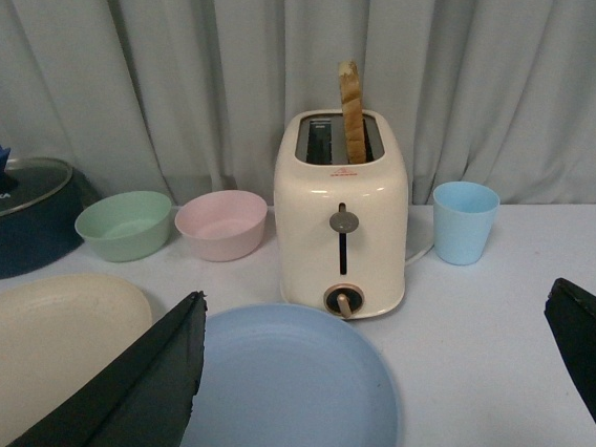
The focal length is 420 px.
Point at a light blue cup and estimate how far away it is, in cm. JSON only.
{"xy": [452, 216], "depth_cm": 47.5}
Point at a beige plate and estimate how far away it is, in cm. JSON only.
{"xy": [58, 328], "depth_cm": 42.9}
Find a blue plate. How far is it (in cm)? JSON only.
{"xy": [291, 376], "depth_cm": 37.5}
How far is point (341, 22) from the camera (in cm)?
47.2
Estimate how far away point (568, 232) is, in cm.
56.7
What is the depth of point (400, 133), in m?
0.533
